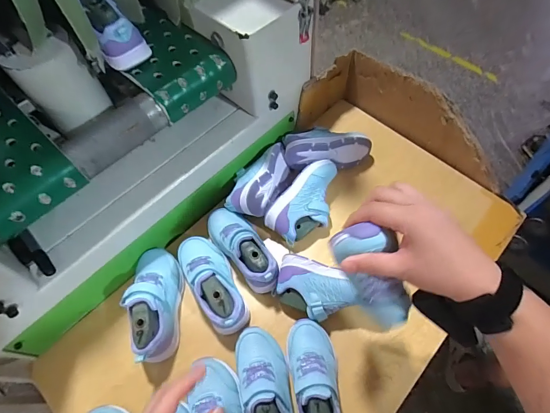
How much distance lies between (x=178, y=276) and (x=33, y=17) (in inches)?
16.48

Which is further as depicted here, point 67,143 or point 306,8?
point 306,8

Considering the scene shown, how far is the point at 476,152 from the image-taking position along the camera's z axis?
656mm

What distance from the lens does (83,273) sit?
543 millimetres

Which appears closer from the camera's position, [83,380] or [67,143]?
[67,143]

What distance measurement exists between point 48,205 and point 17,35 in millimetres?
257

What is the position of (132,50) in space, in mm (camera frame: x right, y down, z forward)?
(-213, -235, 533)

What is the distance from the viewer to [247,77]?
22.42 inches

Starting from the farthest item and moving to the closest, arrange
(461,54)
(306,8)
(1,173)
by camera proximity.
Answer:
(461,54) > (306,8) > (1,173)

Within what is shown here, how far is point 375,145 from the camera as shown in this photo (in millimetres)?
741

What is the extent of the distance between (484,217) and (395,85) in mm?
323

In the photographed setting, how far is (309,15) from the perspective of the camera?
0.55 m

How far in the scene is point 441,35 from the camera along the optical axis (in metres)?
2.23

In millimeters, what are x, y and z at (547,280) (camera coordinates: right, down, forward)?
(952, 258, 1132)

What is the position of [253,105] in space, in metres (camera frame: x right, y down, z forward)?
(-0.037, -0.181, 0.616)

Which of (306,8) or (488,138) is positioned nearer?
(306,8)

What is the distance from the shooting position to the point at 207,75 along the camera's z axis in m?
0.55

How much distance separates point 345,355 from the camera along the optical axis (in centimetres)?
55.7

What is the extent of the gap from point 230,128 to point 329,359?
1.446 ft

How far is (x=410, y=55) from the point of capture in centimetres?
201.8

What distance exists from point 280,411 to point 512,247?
3.650 feet

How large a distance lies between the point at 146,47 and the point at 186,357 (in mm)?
517

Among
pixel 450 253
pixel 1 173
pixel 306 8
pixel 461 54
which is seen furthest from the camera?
pixel 461 54
